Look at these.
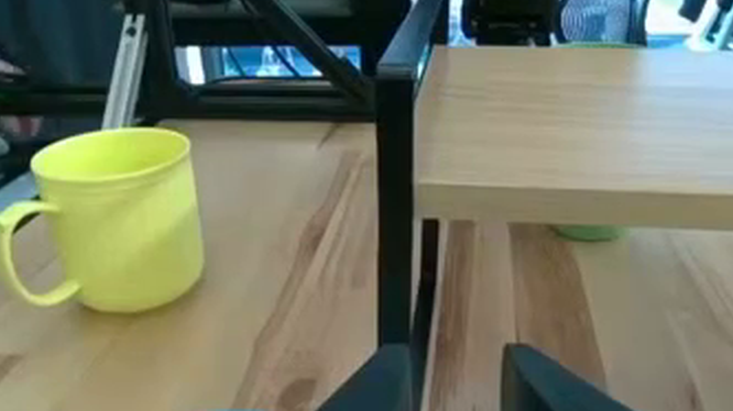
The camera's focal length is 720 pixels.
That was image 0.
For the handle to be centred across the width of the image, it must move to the right.
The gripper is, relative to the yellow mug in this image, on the right.
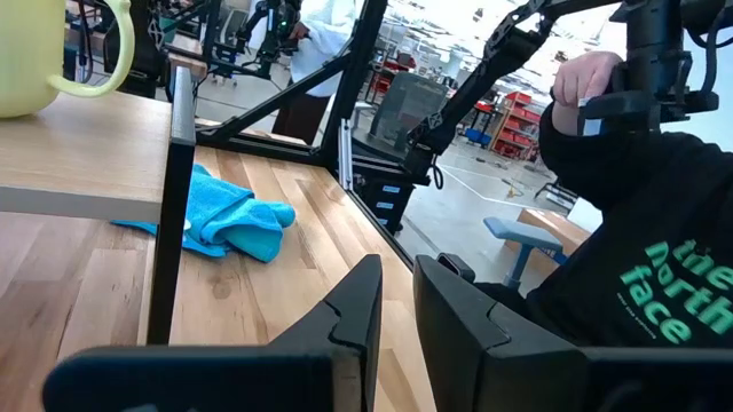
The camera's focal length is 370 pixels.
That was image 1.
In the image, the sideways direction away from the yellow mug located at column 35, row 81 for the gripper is right.
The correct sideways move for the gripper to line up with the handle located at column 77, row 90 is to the left.
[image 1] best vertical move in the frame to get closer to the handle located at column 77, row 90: up
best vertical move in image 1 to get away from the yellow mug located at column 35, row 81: down
